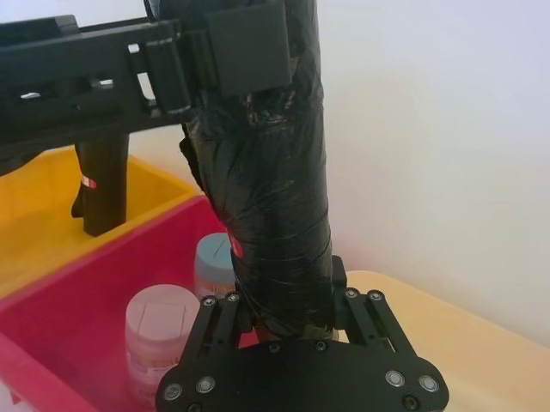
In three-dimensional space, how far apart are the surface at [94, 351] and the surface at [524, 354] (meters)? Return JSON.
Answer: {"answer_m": 0.370}
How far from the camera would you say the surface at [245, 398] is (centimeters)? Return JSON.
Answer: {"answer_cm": 9.7}
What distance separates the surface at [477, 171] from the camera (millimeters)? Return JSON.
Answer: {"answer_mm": 293}
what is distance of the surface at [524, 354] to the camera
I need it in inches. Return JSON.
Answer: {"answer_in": 11.7}
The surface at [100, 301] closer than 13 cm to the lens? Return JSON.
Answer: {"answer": false}
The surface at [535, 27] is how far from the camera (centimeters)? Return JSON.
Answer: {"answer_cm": 23.9}
